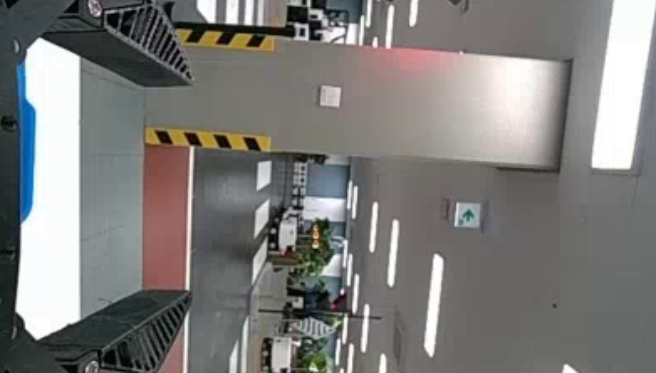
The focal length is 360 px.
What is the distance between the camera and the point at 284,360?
8271 mm

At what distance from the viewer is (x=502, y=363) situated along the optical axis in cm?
288.3

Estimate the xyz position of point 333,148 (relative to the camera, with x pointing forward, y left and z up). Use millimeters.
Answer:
(2326, -32, 242)

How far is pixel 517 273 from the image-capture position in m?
2.774

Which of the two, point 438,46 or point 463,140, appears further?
point 438,46

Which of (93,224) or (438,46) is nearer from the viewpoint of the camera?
(93,224)

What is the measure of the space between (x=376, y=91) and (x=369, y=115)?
0.154 meters

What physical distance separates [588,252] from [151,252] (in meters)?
2.889

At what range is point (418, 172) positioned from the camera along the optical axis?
18.720 feet

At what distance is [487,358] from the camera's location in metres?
3.126

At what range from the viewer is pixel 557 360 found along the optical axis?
225.2 centimetres

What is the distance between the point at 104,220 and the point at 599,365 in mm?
2761

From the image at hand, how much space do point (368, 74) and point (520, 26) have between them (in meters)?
1.620

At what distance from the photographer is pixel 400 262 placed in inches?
255.19

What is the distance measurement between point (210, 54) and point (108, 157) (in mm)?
870

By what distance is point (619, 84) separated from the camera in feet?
6.330

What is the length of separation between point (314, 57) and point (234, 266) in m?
3.920

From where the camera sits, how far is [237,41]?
2264 mm

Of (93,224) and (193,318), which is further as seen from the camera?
(193,318)

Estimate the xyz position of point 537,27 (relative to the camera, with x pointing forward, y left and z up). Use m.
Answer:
(2.730, -1.582, 1.200)

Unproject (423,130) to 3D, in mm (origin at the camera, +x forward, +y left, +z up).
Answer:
(2330, -612, 361)

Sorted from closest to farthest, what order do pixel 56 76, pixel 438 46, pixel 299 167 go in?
pixel 56 76 → pixel 438 46 → pixel 299 167

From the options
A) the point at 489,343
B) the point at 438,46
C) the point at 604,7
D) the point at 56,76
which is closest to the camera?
the point at 56,76
